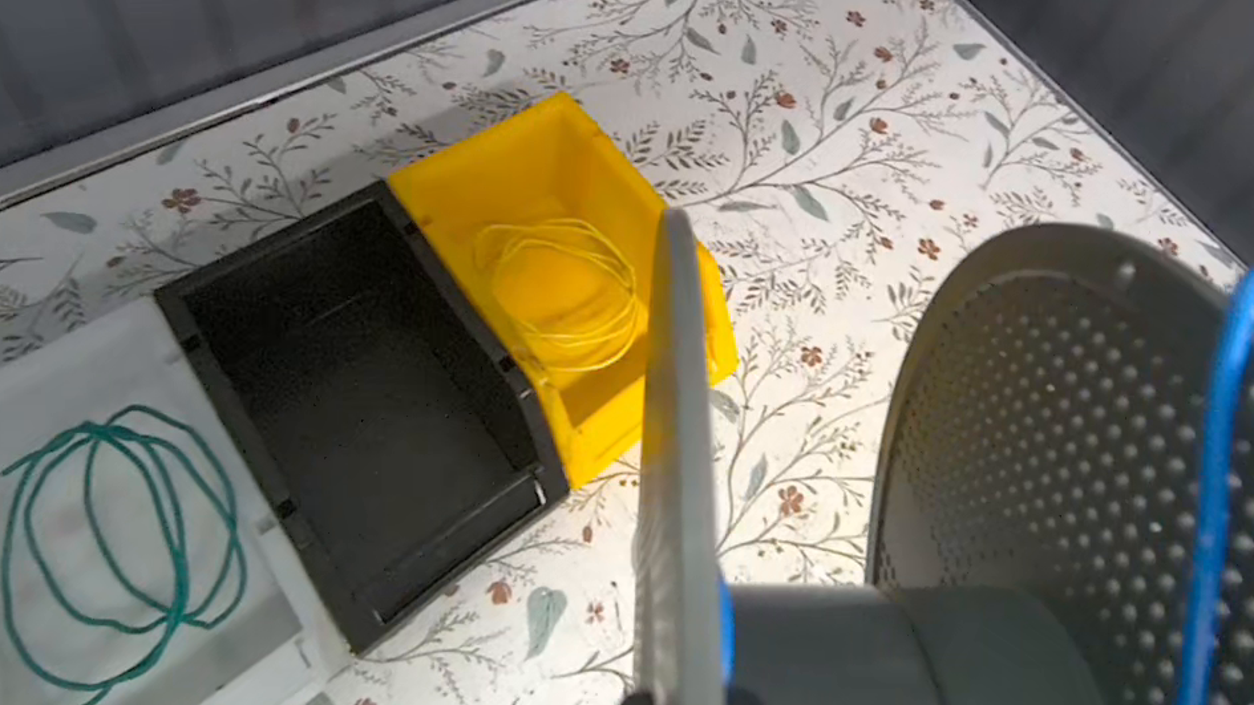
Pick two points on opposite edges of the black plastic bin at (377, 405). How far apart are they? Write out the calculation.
Real size ≈ 18.3 cm
Edges: (279, 231), (468, 567)
Apparent size = √((468 − 279)² + (567 − 231)²) = 386 px
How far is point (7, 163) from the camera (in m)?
0.551
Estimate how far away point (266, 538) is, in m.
0.376
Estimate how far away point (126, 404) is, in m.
0.415
